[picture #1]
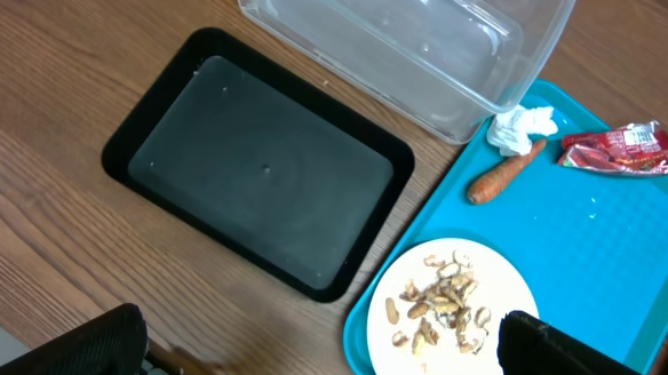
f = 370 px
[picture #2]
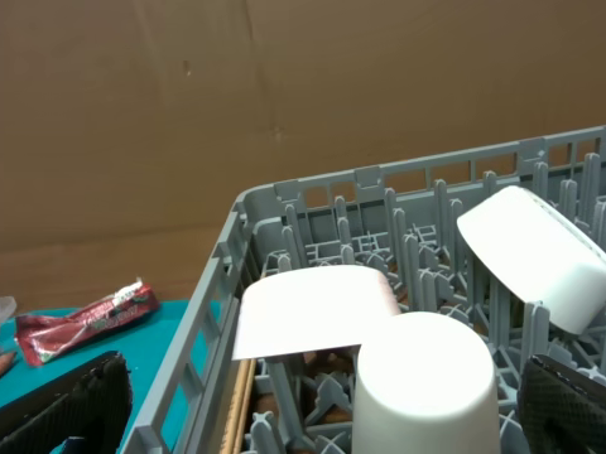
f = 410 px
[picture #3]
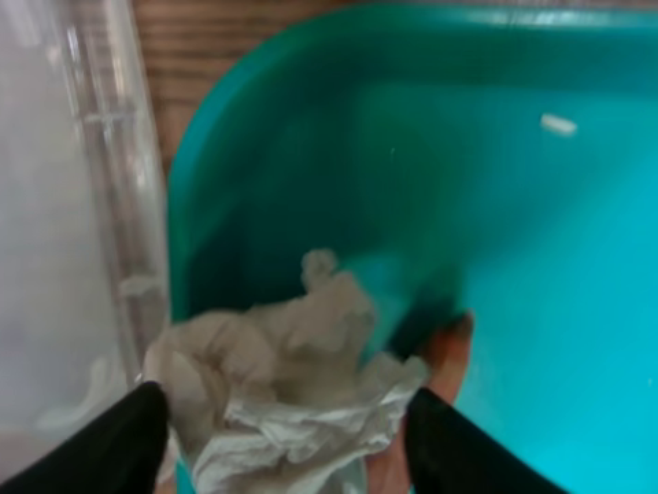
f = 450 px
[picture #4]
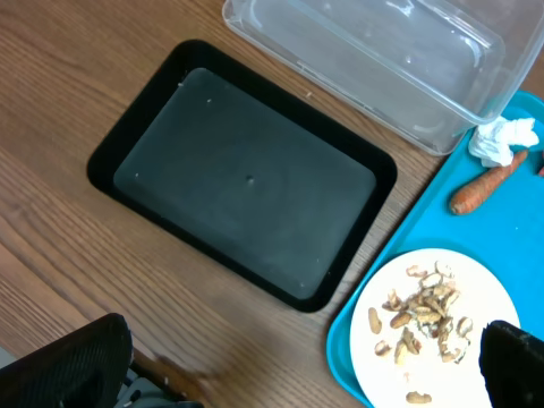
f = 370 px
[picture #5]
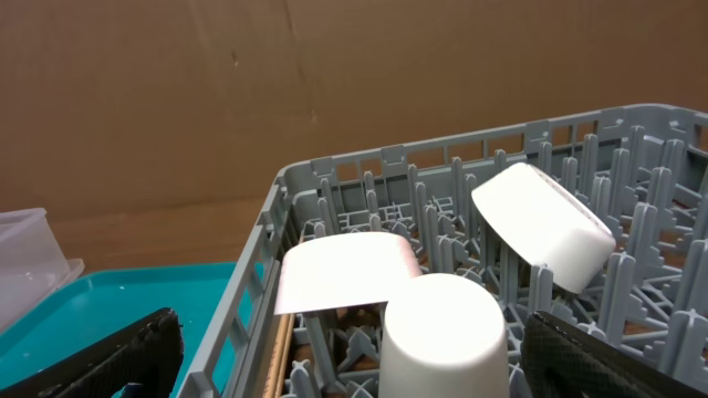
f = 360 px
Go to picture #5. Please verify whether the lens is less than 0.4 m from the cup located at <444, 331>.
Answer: yep
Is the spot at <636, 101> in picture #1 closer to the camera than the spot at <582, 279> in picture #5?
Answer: nope
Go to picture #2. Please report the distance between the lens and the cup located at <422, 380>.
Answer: 0.160 m
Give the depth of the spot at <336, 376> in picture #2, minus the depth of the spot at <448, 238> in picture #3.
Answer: 0.179 m
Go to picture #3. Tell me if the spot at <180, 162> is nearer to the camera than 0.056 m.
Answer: nope
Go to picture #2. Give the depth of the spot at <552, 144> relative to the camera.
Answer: 0.439 m
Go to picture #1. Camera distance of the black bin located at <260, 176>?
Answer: 0.395 m
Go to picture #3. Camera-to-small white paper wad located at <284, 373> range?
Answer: 0.091 m
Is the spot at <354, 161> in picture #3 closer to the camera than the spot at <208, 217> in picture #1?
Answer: yep
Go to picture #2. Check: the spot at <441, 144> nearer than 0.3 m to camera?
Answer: nope
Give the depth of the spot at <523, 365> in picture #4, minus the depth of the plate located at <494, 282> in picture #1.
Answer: -0.330 m
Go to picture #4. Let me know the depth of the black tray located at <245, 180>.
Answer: 0.403 m
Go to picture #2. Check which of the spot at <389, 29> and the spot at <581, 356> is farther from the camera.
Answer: the spot at <389, 29>
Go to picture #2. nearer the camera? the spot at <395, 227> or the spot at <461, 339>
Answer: the spot at <461, 339>
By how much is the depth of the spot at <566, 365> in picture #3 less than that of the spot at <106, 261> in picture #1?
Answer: 0.235 m
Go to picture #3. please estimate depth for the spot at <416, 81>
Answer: 0.100 m
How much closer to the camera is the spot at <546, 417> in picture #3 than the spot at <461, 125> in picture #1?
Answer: 0.308 m
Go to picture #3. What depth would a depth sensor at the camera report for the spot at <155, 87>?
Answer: 0.108 m
